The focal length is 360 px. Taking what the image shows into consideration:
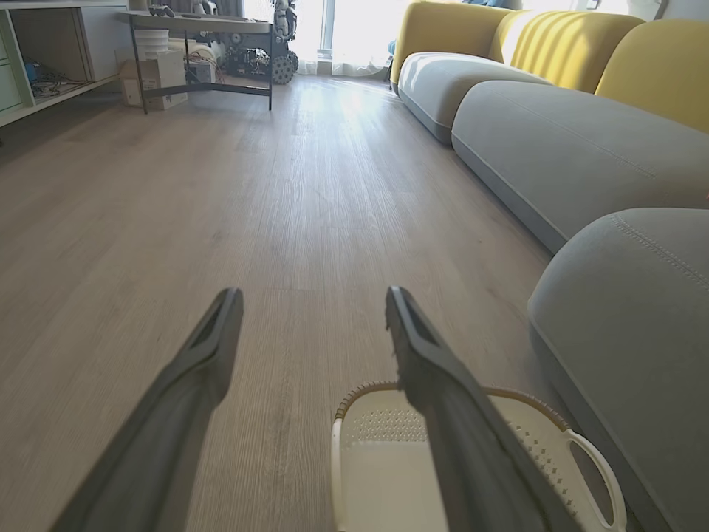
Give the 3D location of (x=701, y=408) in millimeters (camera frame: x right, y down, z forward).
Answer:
(372, 154, 399)

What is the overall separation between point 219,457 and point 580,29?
2.195m

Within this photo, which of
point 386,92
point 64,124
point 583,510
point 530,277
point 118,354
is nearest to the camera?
point 583,510

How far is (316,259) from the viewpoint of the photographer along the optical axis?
0.920 m

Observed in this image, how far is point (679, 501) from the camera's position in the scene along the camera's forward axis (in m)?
0.408

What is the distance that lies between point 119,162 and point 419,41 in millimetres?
2173

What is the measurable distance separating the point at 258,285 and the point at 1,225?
740 mm

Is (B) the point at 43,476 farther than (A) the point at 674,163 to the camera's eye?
No

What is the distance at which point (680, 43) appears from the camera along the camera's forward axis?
124.1 cm

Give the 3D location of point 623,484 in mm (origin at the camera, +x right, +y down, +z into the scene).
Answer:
(356, 290, 493)

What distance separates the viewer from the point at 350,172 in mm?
1430

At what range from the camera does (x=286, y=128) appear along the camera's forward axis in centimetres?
182.4

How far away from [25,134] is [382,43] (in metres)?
2.996

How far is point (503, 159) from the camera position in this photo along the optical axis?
125.6 centimetres

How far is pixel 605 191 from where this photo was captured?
85.0 cm

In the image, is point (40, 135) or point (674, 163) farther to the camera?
point (40, 135)

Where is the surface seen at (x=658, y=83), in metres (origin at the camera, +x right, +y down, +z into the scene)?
(1.101, -0.662, 1.313)

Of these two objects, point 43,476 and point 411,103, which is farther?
point 411,103

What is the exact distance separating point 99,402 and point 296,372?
31.9cm

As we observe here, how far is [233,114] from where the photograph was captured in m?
1.928

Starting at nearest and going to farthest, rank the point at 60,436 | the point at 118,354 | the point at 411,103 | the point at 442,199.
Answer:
the point at 60,436
the point at 118,354
the point at 442,199
the point at 411,103

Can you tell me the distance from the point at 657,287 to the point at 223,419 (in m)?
0.624

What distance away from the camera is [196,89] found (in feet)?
6.570
